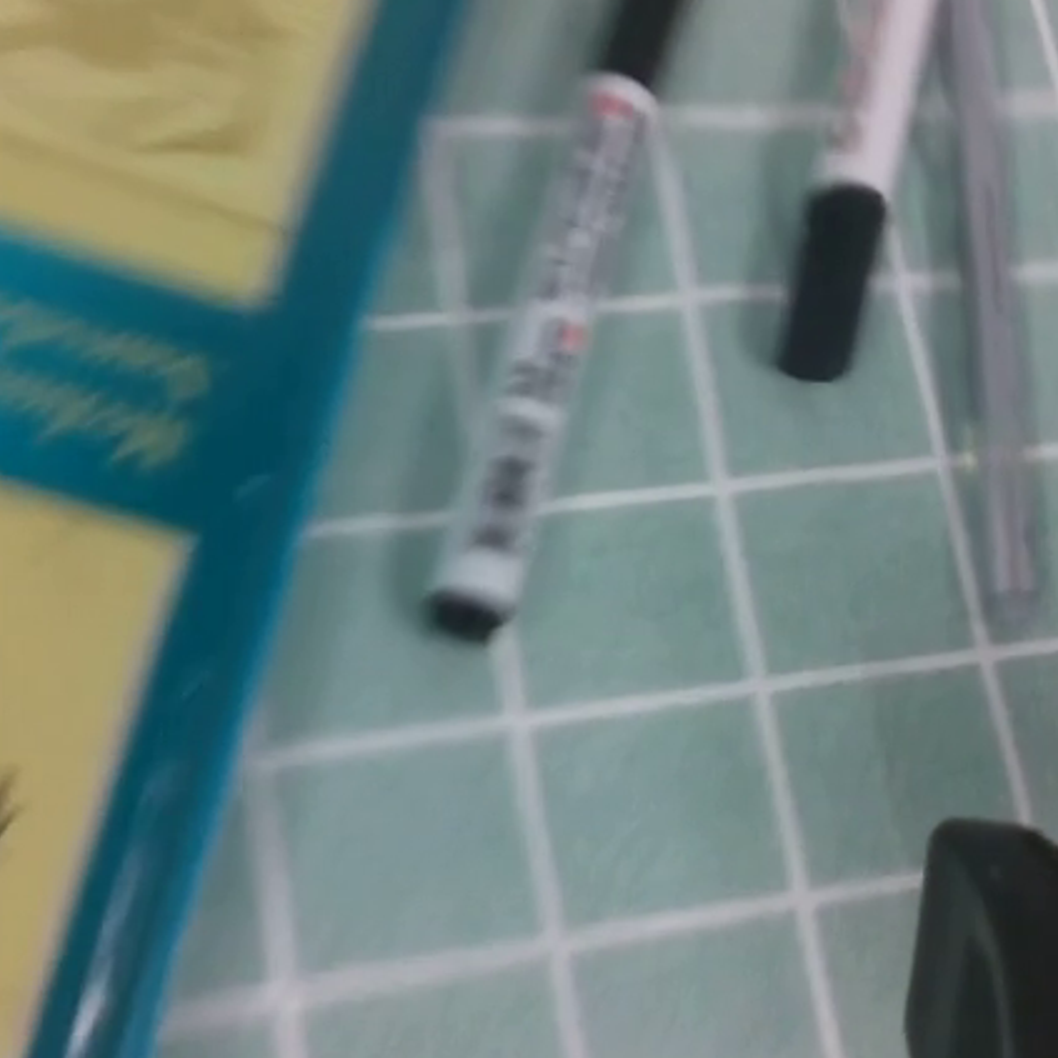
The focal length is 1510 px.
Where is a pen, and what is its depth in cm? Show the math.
Location: (473, 596)
Endpoints: (524, 301), (591, 321)
Size in the image = √((591 - 524)² + (321 - 301)²) = 70 px
True size ≈ 1.3 cm
Depth = focal length × true size / size in the image = 1510 × 1.3 / 70 = 28.0 cm
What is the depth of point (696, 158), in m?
0.303
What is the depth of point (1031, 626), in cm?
29.1
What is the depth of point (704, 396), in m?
0.291
